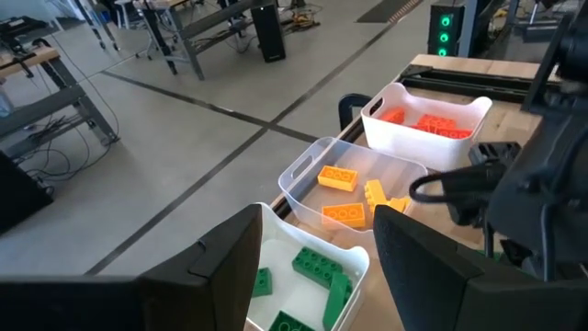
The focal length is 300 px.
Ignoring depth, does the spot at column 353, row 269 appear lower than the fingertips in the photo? yes
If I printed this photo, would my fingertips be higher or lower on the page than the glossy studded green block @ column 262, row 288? higher
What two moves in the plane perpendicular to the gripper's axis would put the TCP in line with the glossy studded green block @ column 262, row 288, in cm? 5.8 cm to the left, then 24.0 cm down
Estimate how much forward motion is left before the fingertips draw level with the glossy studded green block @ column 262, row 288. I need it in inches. 9.1 in
